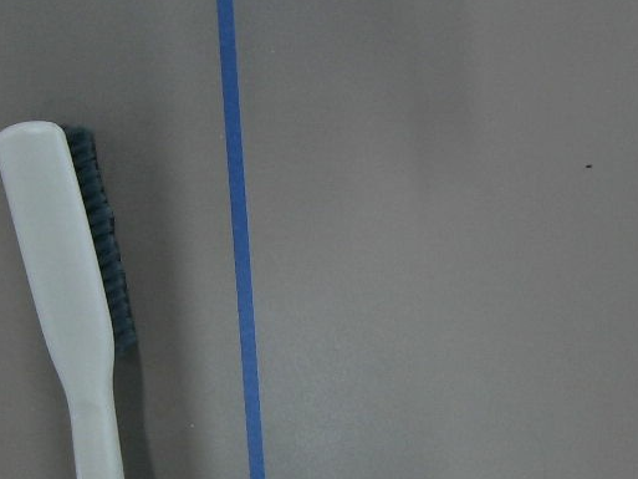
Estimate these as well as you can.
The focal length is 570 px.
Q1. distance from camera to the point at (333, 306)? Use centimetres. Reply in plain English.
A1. The distance between the lens and the point at (333, 306) is 37.9 cm.

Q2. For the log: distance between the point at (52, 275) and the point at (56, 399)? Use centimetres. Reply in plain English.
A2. In the real scene, the point at (52, 275) and the point at (56, 399) are separated by 10.7 cm, point to point.

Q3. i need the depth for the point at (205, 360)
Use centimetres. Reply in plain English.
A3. Seen from the camera, the point at (205, 360) lies at a depth of 38.1 cm.

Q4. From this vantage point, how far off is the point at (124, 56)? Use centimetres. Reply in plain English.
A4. Relative to the camera, the point at (124, 56) sits at a depth of 36.3 cm.

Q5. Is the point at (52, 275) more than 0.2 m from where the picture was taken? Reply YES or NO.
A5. YES

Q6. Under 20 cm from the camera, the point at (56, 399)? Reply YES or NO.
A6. NO

